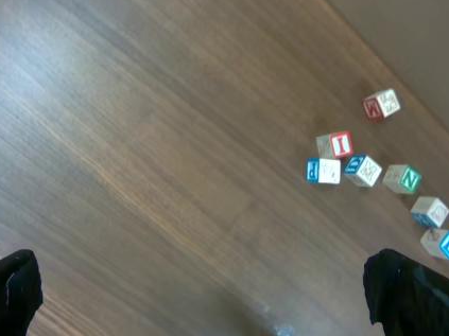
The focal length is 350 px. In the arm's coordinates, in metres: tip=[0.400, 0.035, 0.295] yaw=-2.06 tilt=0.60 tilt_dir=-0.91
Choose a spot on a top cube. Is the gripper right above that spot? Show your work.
Top cube: pixel (381, 106)
Spot straight below the gripper: (134, 197)
Error right in the picture ≈ 0.318 m
Error up in the picture ≈ 0.122 m
Picture right, in the arm's axes = (cos(yaw), sin(yaw)) = (cos(-2.06), sin(-2.06)) = (-0.470, -0.883)
Picture up, in the arm's axes = (-sin(yaw), cos(yaw)) = (0.883, -0.470)
Move = error right × picture right + error up × picture up = 0.318 × (-0.470, -0.883) + 0.122 × (0.883, -0.470) = (-0.042, -0.338) m
Target = tip + move = (0.400, 0.035) + (-0.042, -0.338) = (0.358, -0.303) m
Distance to move = √((-0.042)² + (-0.338)²) = 0.341 m
Lined up (within 0.02 m)? 0.341 ≥ 0.02, so no
